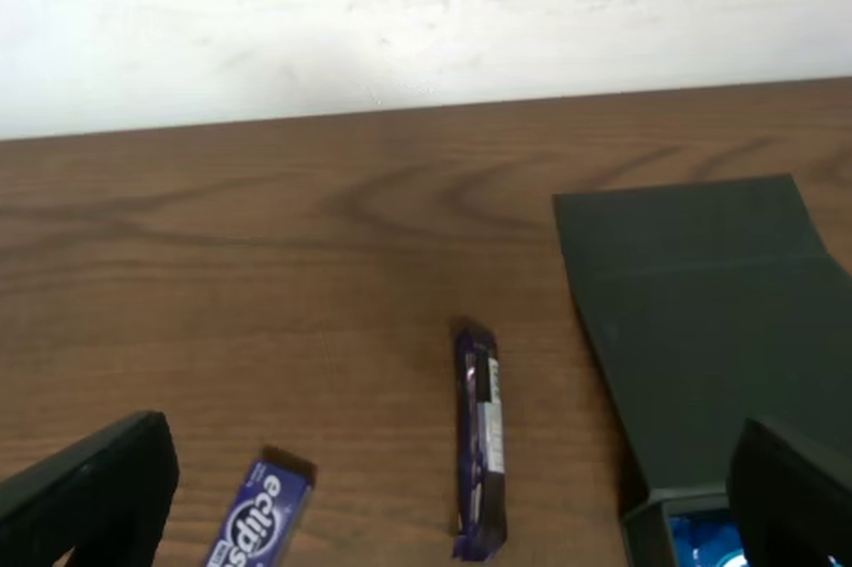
Which image direction, left or right, takes a centred tool away from the blue Oreo packet at (716, 530)?
Answer:
left
If you swept your gaze across the photo from one side edge to the other, which edge, left or right, should you start from to reach the blue Oreo packet at (716, 530) as late as possible?
Answer:
left
